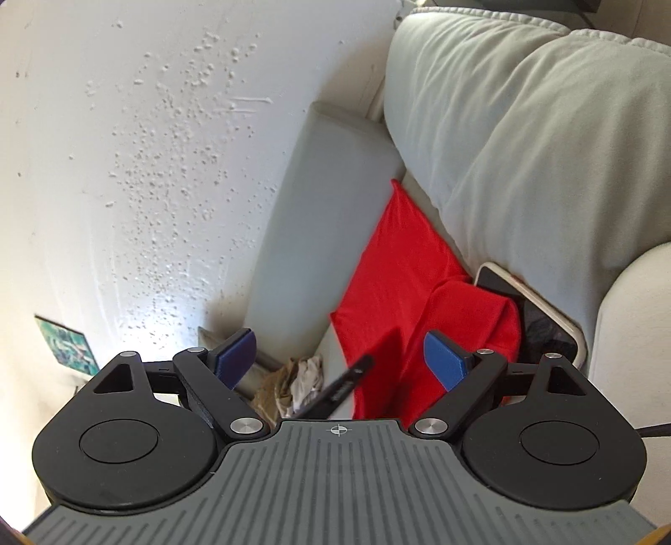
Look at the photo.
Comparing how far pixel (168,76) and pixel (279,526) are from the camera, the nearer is pixel (279,526).
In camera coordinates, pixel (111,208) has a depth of 0.825 m.
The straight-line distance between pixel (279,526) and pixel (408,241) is 0.558 m.
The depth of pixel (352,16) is 0.580 m.
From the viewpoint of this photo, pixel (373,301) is 0.649 m away.
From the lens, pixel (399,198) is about 0.620 m away.
